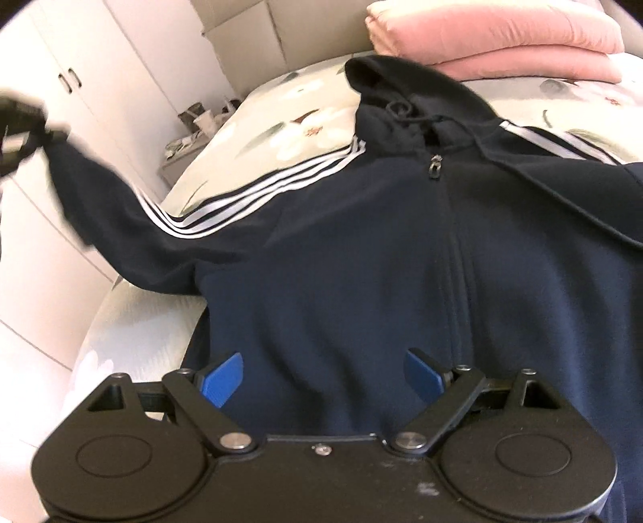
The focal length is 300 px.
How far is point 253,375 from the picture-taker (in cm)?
20.8

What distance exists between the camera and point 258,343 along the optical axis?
223 millimetres

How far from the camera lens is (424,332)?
188mm

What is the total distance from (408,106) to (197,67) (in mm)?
1167

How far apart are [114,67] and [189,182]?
1.03 meters

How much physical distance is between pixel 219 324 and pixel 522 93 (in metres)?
0.59

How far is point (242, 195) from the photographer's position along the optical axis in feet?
1.29

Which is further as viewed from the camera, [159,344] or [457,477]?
[159,344]

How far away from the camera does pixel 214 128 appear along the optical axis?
1.01 metres

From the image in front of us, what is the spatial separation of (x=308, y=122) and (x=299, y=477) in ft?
1.90

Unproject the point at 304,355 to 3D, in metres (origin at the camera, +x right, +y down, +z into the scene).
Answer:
(-0.016, 0.053, 0.206)

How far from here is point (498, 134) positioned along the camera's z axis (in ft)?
0.86

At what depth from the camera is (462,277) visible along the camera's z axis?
7.77 inches

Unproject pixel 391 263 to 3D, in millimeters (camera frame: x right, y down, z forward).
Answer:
(50, -13, 229)

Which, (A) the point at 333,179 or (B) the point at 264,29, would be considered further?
(B) the point at 264,29

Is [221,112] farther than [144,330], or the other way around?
[221,112]

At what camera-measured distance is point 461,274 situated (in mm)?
199

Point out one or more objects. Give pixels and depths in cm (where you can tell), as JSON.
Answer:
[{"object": "bed", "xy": [133, 317], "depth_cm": 33.7}, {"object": "white wardrobe doors", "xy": [80, 60]}, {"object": "dark navy zip-up hooded jacket", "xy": [361, 262], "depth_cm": 24.0}, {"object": "folded pink quilt", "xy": [502, 40]}]
